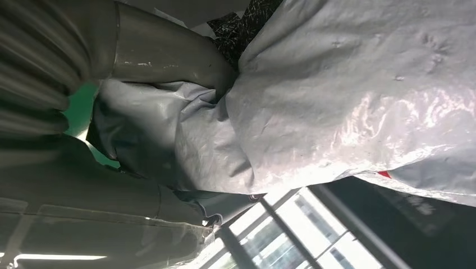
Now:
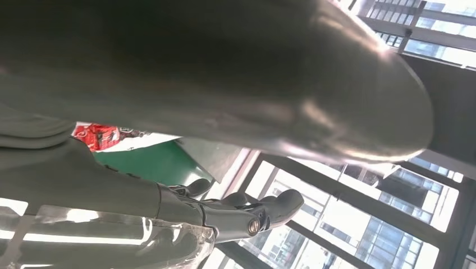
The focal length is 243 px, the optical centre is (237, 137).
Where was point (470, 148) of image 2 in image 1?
out of view
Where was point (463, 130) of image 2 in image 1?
out of view
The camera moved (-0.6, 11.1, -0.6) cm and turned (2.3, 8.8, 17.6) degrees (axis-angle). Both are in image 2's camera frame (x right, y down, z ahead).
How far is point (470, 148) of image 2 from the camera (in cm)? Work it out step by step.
Same point in image 1: out of view, so can't triangulate
Depth ~ 29.0 cm
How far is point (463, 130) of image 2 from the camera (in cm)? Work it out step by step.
Same point in image 1: out of view, so can't triangulate
Depth ~ 29.8 cm
